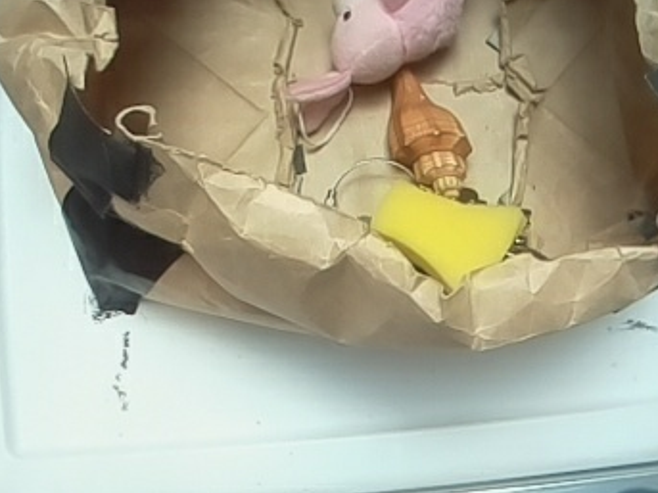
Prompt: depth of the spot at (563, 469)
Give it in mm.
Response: approximately 297 millimetres

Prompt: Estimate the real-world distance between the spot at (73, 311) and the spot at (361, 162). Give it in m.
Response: approximately 0.162 metres

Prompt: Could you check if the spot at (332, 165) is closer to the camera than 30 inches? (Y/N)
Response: Y

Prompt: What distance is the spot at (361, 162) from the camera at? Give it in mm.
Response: approximately 298 millimetres

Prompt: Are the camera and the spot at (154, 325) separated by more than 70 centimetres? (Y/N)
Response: N

